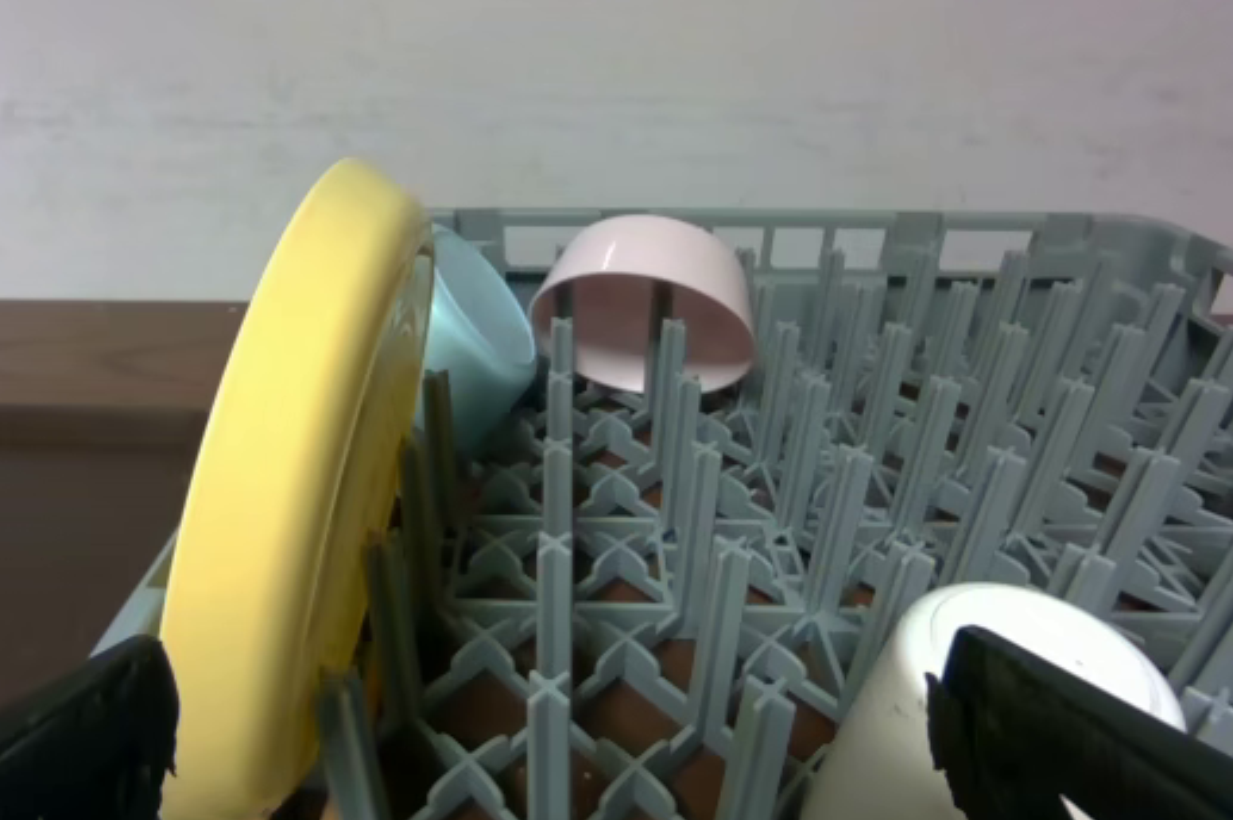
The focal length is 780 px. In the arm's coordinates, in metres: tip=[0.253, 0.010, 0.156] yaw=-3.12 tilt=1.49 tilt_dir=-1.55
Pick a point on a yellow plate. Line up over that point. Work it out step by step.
Yellow plate: at (292, 492)
Where the gripper would land: below the picture
Error right in the picture ~ -0.047 m
Error up in the picture ~ 0.054 m
Picture right, in the arm's axes = (cos(yaw), sin(yaw)) = (cos(-3.12), sin(-3.12)) = (-1.000, -0.022)
Picture up, in the arm's axes = (-sin(yaw), cos(yaw)) = (0.022, -1.000)
Move = error right * picture right + error up * picture up = -0.047 * (-1.000, -0.022) + 0.054 * (0.022, -1.000) = (0.048, -0.053) m
New position = tip + move = (0.253, 0.010) + (0.048, -0.053) = (0.301, -0.043) m
Length of the move = sqrt(0.048**2 + (-0.053)**2) = 0.072 m
Lined up to begin with (within 0.02 m)? 0.072 >= 0.02, so no
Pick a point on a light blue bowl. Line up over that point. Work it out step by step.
Light blue bowl: at (482, 349)
Where the gripper would land: below the picture
Error right in the picture ~ -0.030 m
Error up in the picture ~ 0.264 m
Picture right, in the arm's axes = (cos(yaw), sin(yaw)) = (cos(-3.12), sin(-3.12)) = (-1.000, -0.022)
Picture up, in the arm's axes = (-sin(yaw), cos(yaw)) = (0.022, -1.000)
Move = error right * picture right + error up * picture up = -0.030 * (-1.000, -0.022) + 0.264 * (0.022, -1.000) = (0.036, -0.263) m
New position = tip + move = (0.253, 0.010) + (0.036, -0.263) = (0.289, -0.253) m
Length of the move = sqrt(0.036**2 + (-0.263)**2) = 0.265 m
Lined up to begin with (within 0.02 m)? 0.265 >= 0.02, so no
